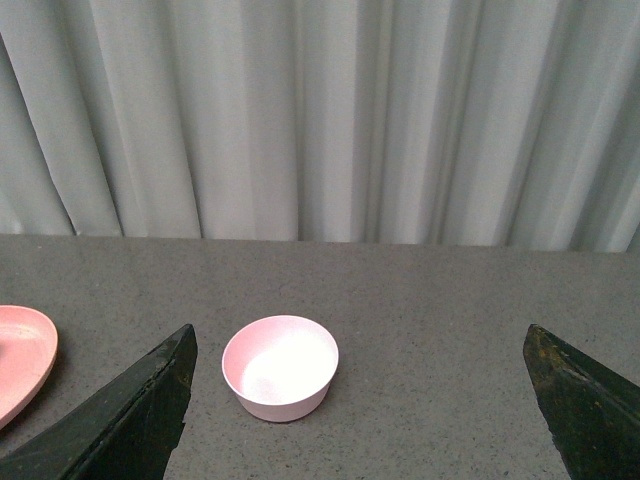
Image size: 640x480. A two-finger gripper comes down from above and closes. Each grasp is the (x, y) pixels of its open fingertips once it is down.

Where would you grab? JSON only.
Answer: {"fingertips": [[301, 366], [354, 370]]}

